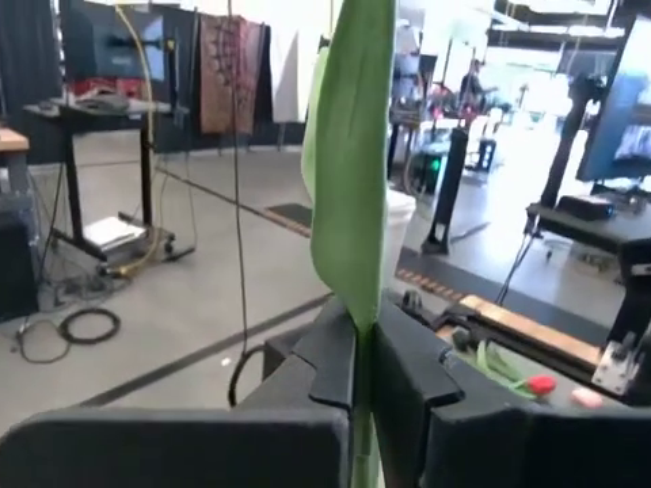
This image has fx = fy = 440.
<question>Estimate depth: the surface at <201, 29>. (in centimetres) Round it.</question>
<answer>488cm</answer>
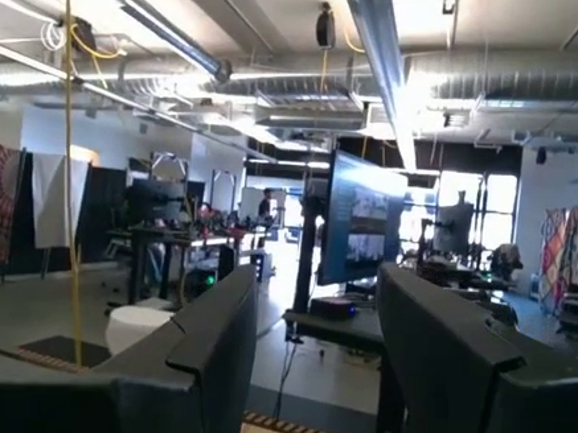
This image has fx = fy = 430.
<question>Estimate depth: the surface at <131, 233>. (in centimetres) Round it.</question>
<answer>432cm</answer>
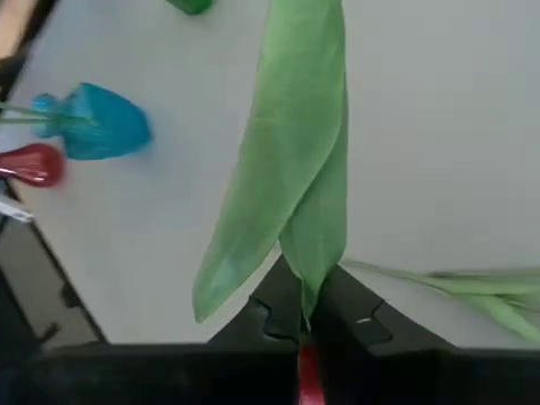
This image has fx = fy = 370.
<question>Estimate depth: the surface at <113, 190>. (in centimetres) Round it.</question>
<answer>51cm</answer>
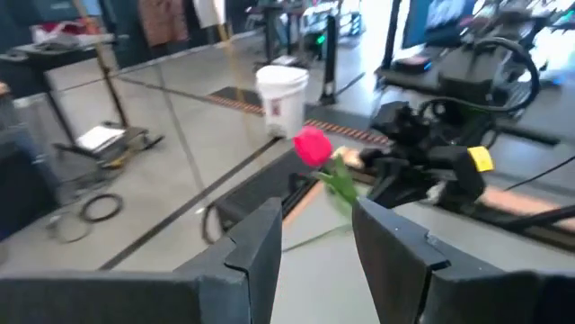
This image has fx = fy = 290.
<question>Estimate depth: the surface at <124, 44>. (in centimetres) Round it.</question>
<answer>238cm</answer>
